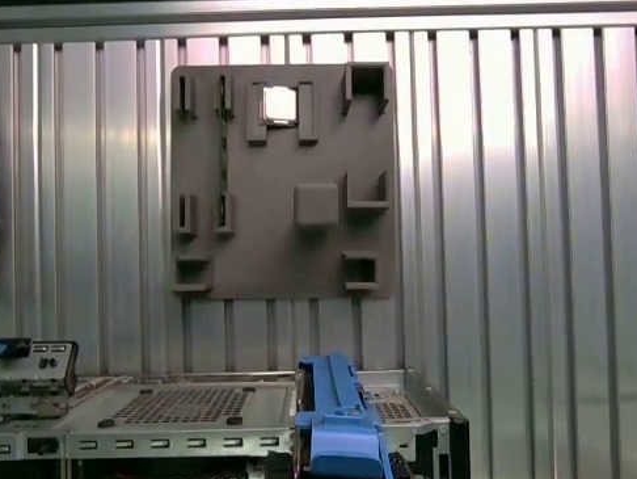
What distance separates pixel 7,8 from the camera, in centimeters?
49.1 centimeters
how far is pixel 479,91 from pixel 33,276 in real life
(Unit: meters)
0.455 meters
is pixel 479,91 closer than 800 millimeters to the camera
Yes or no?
yes
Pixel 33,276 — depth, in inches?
18.7 inches
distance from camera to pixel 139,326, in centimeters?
47.6 centimeters
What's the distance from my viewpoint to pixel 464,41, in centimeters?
50.0 centimeters
